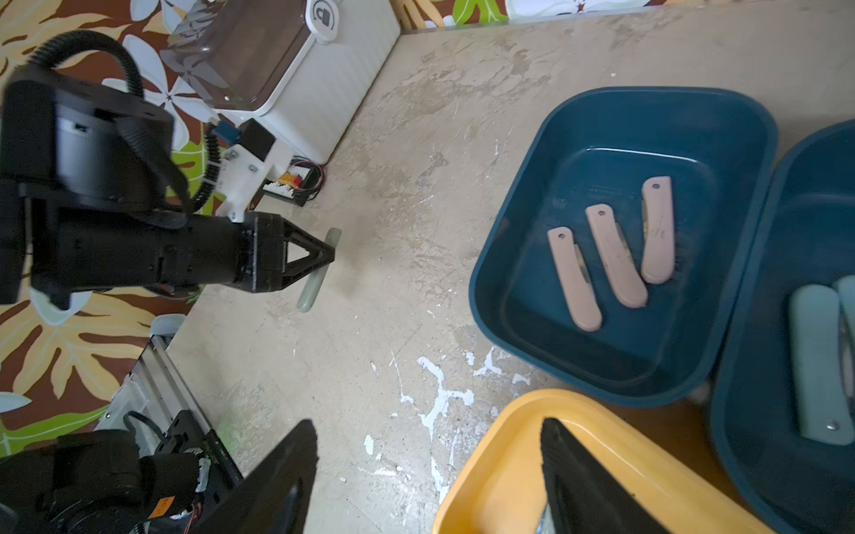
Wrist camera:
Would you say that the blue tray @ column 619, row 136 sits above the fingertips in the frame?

yes

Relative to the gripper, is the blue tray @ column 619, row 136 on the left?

no

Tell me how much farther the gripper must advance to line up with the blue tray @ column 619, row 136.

263mm

